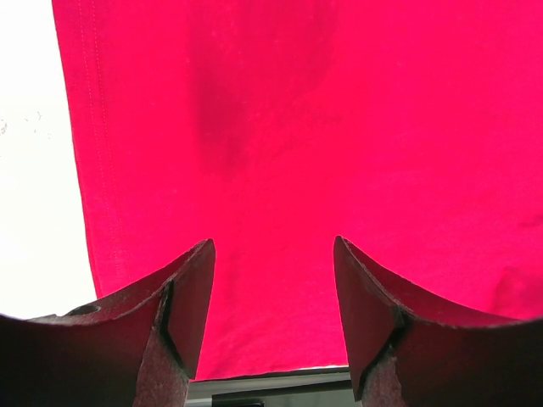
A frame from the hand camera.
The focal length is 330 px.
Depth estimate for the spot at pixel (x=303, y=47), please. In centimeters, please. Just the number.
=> 21.3
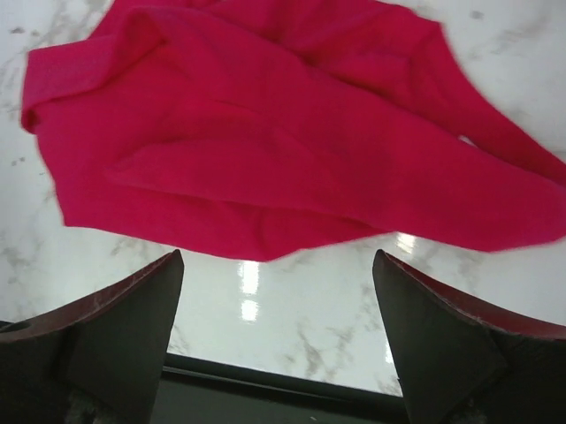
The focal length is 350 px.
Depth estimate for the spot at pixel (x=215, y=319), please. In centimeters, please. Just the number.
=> 32.8
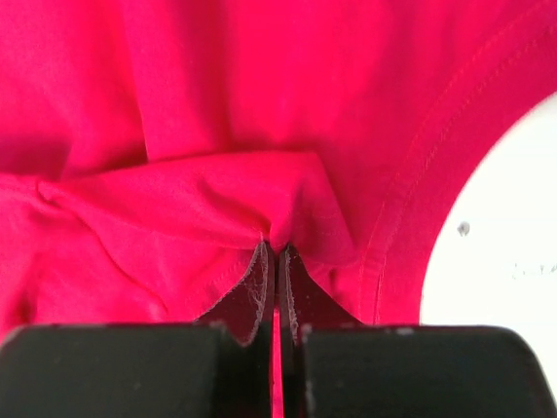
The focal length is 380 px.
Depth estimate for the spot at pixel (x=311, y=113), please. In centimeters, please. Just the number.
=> 13.8
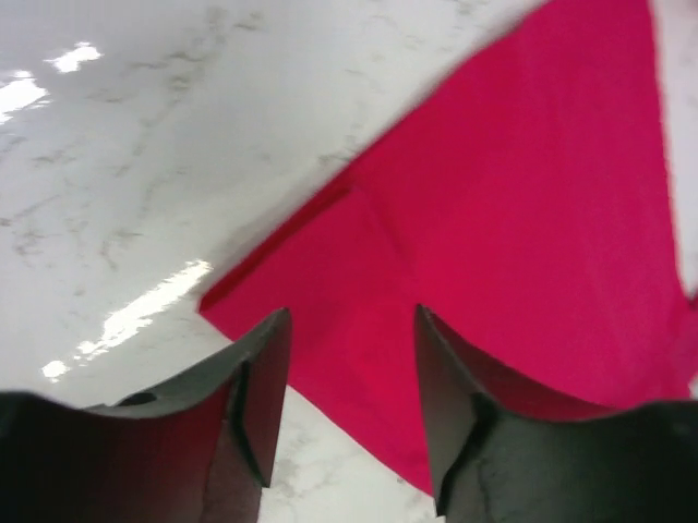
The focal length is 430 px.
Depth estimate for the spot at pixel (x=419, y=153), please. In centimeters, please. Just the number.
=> 24.6
